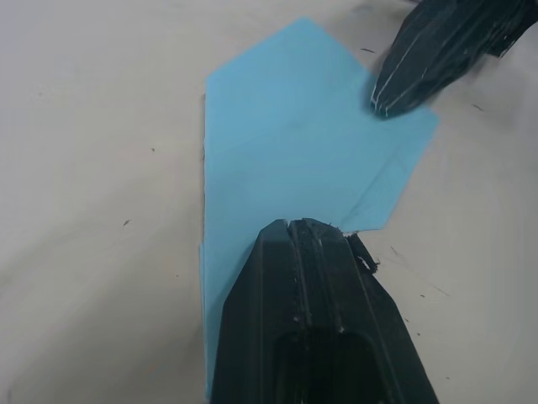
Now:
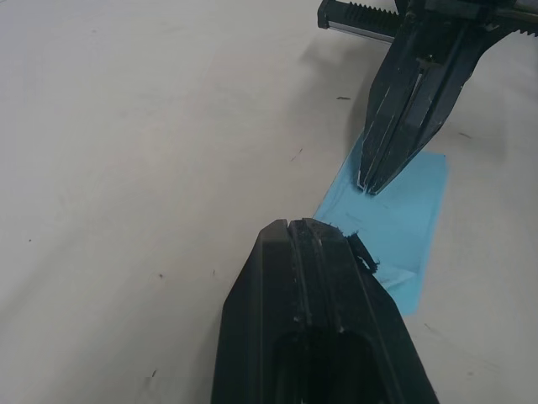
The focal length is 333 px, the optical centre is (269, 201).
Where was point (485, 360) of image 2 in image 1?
[447, 274]
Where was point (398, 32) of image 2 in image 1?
out of view
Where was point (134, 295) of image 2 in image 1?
[137, 146]
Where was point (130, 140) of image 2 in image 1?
[164, 29]
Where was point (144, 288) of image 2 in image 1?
[148, 143]
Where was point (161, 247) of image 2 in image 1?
[172, 117]
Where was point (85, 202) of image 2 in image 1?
[111, 67]
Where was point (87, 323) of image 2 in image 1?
[91, 158]
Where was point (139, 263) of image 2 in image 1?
[149, 124]
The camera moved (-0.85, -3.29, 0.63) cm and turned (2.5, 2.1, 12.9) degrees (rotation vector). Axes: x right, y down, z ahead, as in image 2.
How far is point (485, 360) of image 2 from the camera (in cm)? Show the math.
Same point in image 1: (447, 274)
Lens distortion: small
With the camera's turn undone = (447, 274) rotated by (-2.5, -2.1, -12.9) degrees = (446, 248)
Parallax in y = 248 - 360 = -112 px
Pixels from centre = 248 - 201 = 47 px
Depth = (focal length * move down - pixels from centre * move ahead) / parallax = (333 * (-3.29) - 47 * 0.63) / (-112) = (-1095.57 - 29.61) / (-112) = -1125.18 / (-112) = 10.0 cm
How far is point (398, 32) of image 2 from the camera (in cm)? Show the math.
Same point in image 1: out of view, so can't triangulate
Estimated depth: about 13.2 cm
